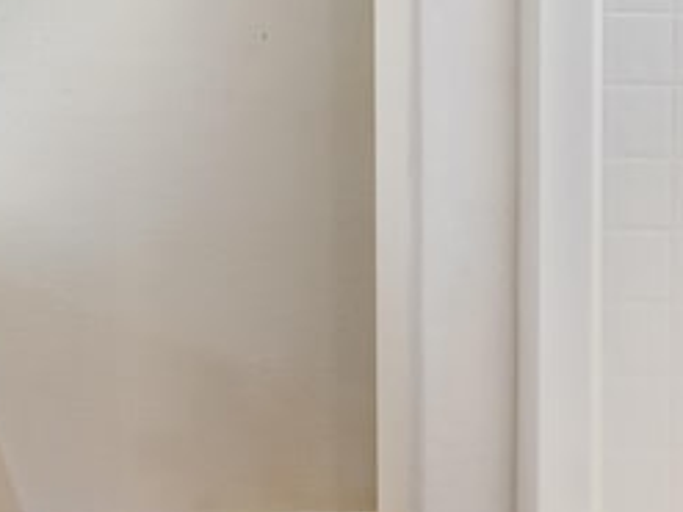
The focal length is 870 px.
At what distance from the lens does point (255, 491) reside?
248 centimetres

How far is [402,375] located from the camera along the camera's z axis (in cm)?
136

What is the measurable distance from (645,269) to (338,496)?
141 cm

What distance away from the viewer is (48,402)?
7.52 ft

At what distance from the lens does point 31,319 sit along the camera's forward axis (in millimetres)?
2243

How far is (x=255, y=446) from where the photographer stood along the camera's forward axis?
247cm

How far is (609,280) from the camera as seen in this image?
1.35 meters

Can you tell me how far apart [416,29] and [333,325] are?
1330 mm

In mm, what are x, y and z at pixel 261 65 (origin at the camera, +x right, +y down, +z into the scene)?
(-213, -509, 2310)

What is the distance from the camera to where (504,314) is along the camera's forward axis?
1.34m

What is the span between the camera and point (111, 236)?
89.2 inches

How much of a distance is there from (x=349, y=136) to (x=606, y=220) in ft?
3.75

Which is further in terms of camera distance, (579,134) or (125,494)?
(125,494)

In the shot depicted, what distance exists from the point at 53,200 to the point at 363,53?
0.92 m

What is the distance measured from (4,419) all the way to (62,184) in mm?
646

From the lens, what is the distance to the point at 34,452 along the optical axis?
2.30m

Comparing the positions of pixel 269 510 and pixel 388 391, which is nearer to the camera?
pixel 388 391

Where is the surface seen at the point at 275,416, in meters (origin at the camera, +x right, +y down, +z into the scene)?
(-0.19, 0.43, 2.47)

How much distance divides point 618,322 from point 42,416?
5.02ft

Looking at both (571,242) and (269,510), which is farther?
(269,510)

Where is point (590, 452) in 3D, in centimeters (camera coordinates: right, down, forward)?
(32, 26, 134)
